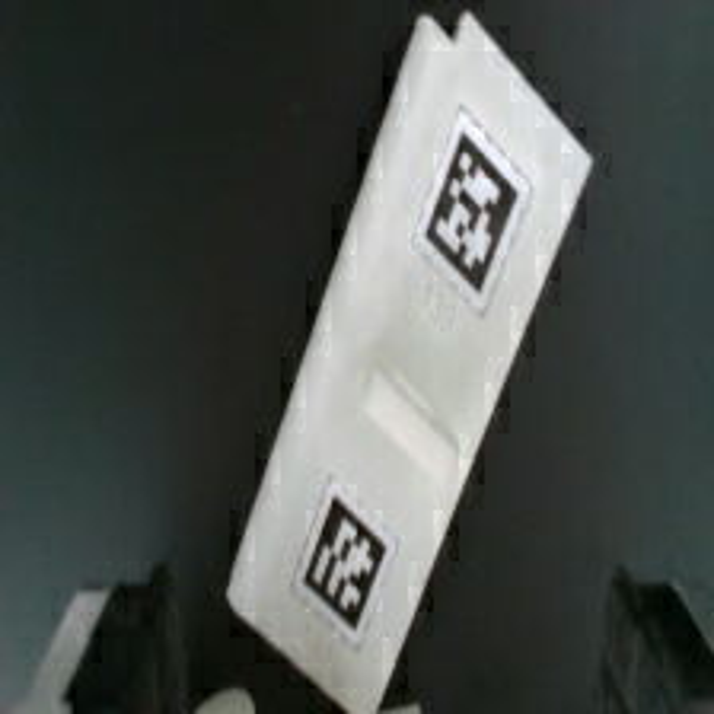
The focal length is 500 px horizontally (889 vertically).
Camera-to-surface at (129, 167) range, in inches?

The surface at (129, 167) sits about 6.2 inches away.

Camera-to-surface at (619, 435) range, in inches?

The surface at (619, 435) sits about 6.8 inches away.

Camera-to-surface at (635, 211) range, in inches?

The surface at (635, 211) sits about 6.4 inches away.

Camera-to-surface at (122, 285) range, in inches?

The surface at (122, 285) sits about 6.4 inches away.

Camera-to-surface at (304, 358) range, in inches?

The surface at (304, 358) sits about 6.2 inches away.

Camera-to-surface at (17, 597) range, in inches?

The surface at (17, 597) sits about 7.0 inches away.

Give the depth of the surface at (696, 345) relative to the camera. (in inches)

About 6.6 inches.

